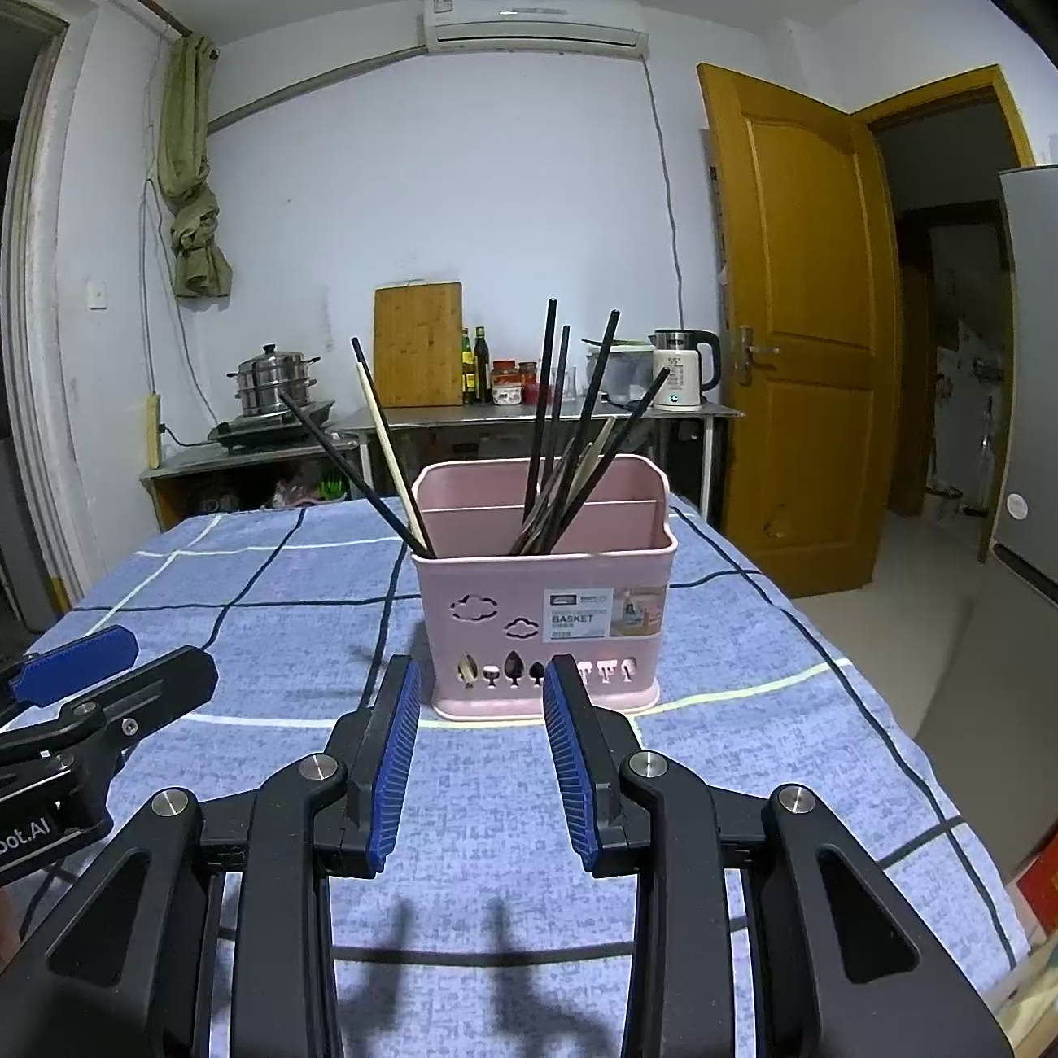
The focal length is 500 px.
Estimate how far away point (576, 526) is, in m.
0.299
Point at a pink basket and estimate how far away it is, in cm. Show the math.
Position in the image: (543, 619)
Endpoints: (420, 593), (668, 580)
Size in pixels = √((668 − 420)² + (593 − 580)²) = 248 px
Actual size ≈ 13.8 cm
Distance = focal length × actual size / size in pixels = 500 × 13.8 / 248 = 27.8 cm
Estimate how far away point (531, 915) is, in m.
0.173
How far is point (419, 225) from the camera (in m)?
1.501
